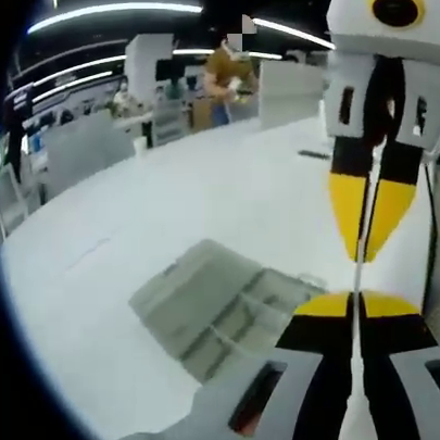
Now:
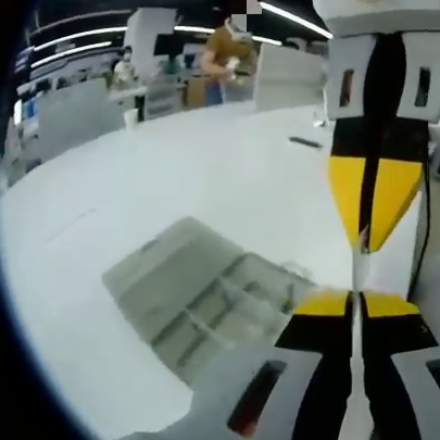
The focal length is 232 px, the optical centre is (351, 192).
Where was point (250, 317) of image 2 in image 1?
[271, 329]
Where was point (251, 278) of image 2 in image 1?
[270, 292]
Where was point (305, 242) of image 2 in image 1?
[320, 254]
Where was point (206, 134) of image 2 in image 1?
[216, 155]
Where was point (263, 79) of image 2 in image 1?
[266, 97]
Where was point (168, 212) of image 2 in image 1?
[186, 235]
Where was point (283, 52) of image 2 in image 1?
[283, 67]
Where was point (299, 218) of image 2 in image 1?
[312, 231]
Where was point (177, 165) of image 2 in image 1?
[190, 189]
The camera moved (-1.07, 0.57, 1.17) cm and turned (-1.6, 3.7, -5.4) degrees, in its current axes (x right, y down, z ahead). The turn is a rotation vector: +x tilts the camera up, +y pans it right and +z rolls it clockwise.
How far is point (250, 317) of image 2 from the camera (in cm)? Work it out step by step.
Same point in image 1: (271, 329)
Lens distortion: too large to triangulate
Depth ≈ 20.9 cm
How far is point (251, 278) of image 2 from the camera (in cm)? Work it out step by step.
Same point in image 1: (270, 292)
Lens distortion: too large to triangulate
Depth ≈ 24.4 cm
